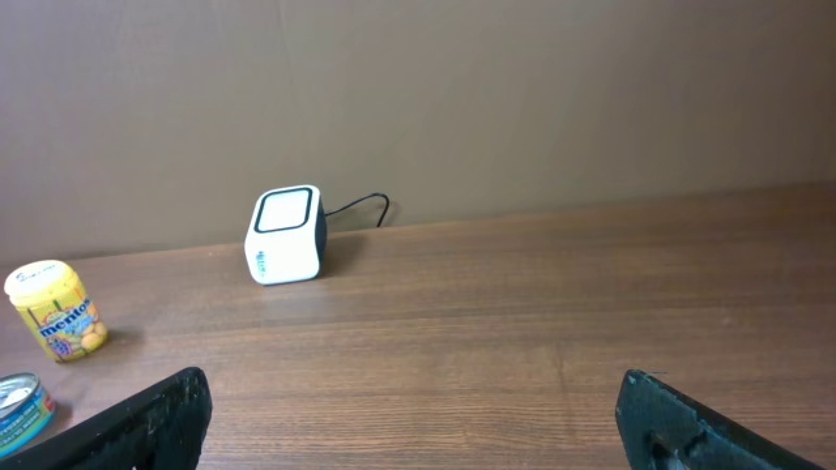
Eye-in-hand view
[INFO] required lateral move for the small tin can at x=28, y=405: Left.
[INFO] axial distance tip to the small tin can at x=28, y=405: 18.6 centimetres.
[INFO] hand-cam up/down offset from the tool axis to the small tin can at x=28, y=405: 20.6 centimetres down.
